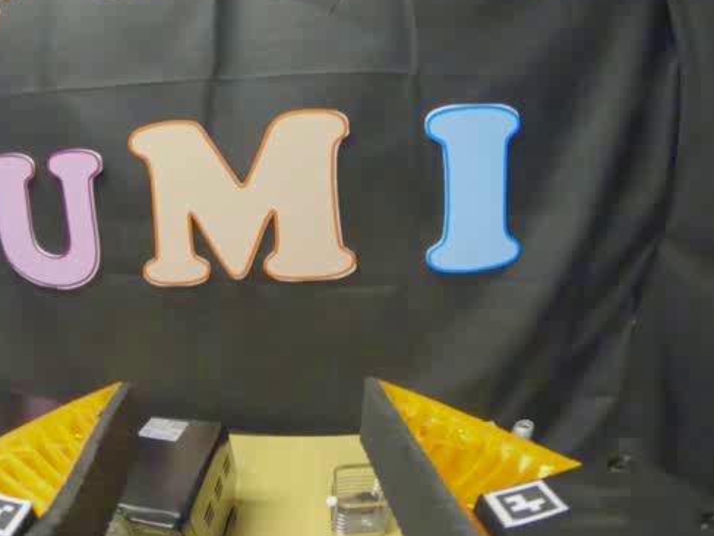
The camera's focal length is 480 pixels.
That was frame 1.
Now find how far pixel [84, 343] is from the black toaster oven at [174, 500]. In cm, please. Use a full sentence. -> The real-world distance between the black toaster oven at [174, 500] and pixel [84, 343] is approximately 56.6cm.
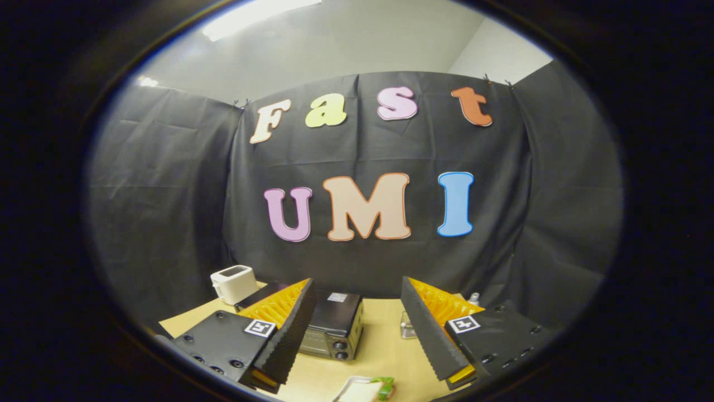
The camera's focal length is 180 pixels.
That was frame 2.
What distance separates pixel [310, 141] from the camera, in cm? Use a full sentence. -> The camera sees pixel [310, 141] at a depth of 82.2cm.
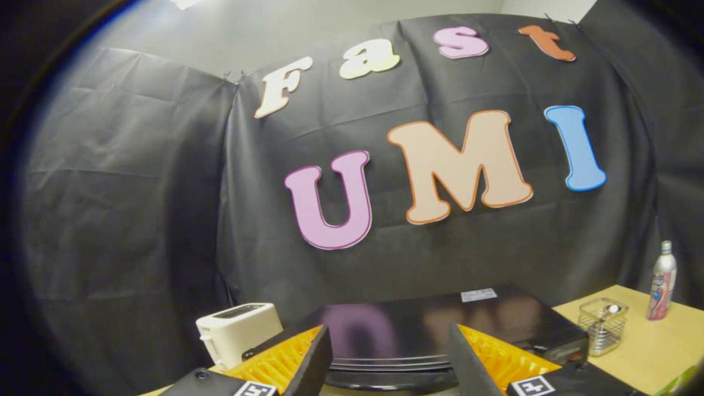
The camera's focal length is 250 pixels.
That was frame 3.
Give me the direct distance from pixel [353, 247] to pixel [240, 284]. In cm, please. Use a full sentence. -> Between pixel [353, 247] and pixel [240, 284], the distance is 52.1cm.
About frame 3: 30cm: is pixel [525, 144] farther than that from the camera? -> yes
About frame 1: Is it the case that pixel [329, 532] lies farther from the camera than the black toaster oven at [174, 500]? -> yes
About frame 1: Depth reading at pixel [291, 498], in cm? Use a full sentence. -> The distance from the camera to pixel [291, 498] is 67.2cm.
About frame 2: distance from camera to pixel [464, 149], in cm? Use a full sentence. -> Pixel [464, 149] has a depth from the camera of 67.8cm.
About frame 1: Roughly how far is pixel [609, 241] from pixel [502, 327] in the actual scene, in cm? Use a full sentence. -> In the real scene, pixel [609, 241] and pixel [502, 327] are separated by 26.9cm, point to point.
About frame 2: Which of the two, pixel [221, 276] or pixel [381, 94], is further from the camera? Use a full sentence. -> Comparing how far pixel [221, 276] and pixel [381, 94] are from the camera, the farther is pixel [381, 94].
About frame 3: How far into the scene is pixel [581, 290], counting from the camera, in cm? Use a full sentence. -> The z-distance from the camera to pixel [581, 290] is 43.6cm.
